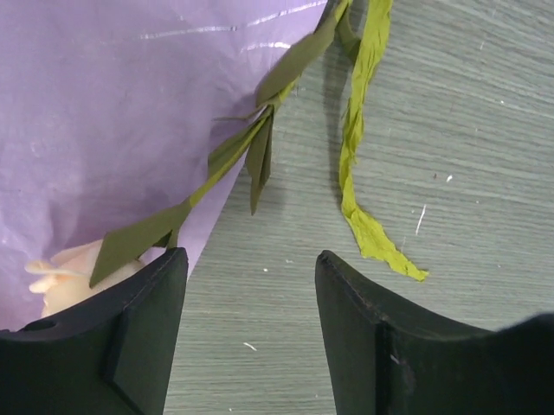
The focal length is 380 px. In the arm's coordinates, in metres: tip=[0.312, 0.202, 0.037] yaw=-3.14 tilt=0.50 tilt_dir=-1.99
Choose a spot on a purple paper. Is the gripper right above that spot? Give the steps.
Purple paper: at (62, 95)
Going straight down, the gripper lands at: (237, 230)
Offset right in the image ≈ -0.062 m
Offset up in the image ≈ 0.062 m
Image right, in the arm's axes = (cos(yaw), sin(yaw)) = (cos(-3.14), sin(-3.14)) = (-1.000, -0.002)
Image up, in the arm's axes = (-sin(yaw), cos(yaw)) = (0.002, -1.000)
Move = offset right * image right + offset up * image up = -0.062 * (-1.000, -0.002) + 0.062 * (0.002, -1.000) = (0.062, -0.062) m
Target = tip + move = (0.312, 0.202) + (0.062, -0.062) = (0.374, 0.140) m
Distance to move = sqrt(0.062^2 + (-0.062)^2) = 0.088 m
Lined up (within 0.02 m)? 0.088 >= 0.02, so no
